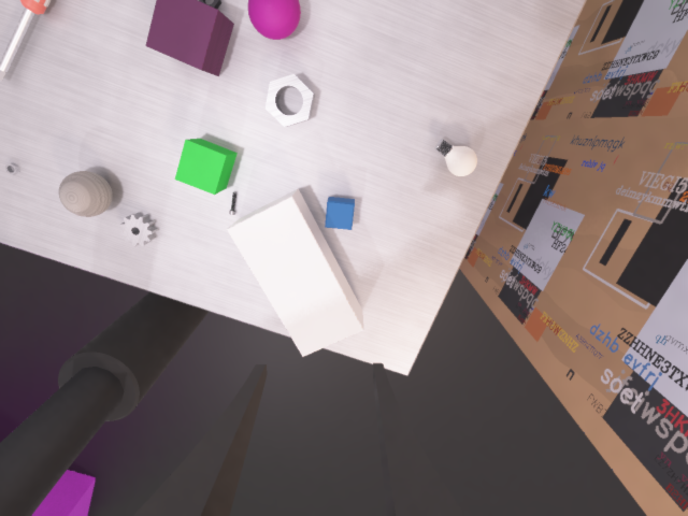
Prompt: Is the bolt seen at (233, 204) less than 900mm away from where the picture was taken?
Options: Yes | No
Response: Yes

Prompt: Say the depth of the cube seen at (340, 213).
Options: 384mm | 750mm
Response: 384mm

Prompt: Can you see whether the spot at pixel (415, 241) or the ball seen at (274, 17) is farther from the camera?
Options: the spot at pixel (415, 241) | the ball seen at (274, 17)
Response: the spot at pixel (415, 241)

